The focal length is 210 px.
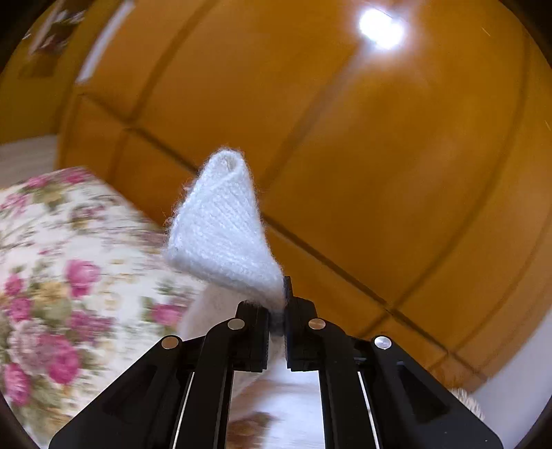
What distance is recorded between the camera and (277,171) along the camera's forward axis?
37.7cm

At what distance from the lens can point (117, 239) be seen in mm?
295

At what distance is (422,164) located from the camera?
32.0cm

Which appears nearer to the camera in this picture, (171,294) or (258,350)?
(258,350)

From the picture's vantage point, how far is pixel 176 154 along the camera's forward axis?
393mm

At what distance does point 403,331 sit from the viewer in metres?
0.446

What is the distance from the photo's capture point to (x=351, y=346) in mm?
64

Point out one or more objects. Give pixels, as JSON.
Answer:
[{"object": "white knit sweater", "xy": [221, 228]}]

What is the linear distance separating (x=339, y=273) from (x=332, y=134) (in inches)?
10.76

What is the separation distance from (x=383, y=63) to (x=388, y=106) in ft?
0.307

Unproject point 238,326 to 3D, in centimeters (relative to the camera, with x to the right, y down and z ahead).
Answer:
(-1.4, 3.7, 7.5)

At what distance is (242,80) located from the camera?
0.323 meters

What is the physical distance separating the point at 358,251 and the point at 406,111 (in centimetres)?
29.4

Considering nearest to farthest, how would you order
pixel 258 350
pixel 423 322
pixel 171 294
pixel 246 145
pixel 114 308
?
pixel 258 350 < pixel 114 308 < pixel 171 294 < pixel 246 145 < pixel 423 322

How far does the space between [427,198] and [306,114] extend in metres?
0.283

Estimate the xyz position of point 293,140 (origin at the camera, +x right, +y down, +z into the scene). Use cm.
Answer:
(3.2, -15.9, 35.2)

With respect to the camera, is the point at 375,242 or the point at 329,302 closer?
the point at 375,242

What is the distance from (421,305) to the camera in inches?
16.29
